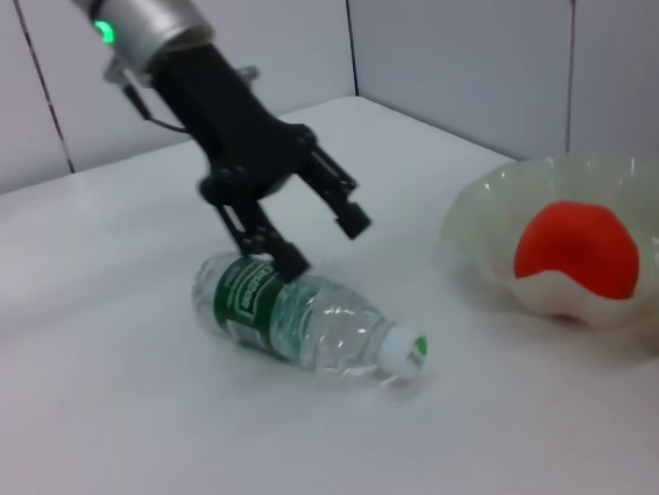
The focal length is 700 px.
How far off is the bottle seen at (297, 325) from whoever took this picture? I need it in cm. 46.1
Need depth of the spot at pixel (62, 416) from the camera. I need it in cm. 48.1
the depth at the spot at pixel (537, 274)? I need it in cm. 44.9
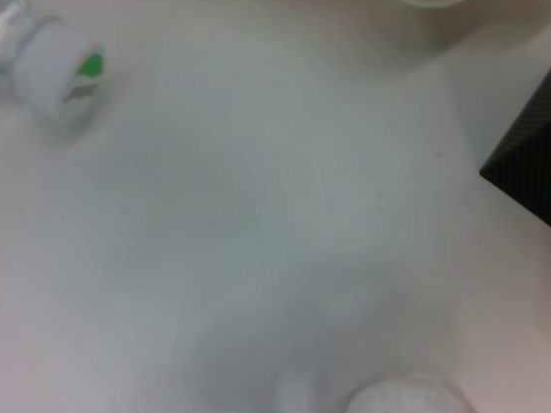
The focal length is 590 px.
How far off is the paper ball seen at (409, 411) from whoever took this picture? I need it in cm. 22.8
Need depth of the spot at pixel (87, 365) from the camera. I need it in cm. 22.0
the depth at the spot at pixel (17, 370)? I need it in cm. 21.7
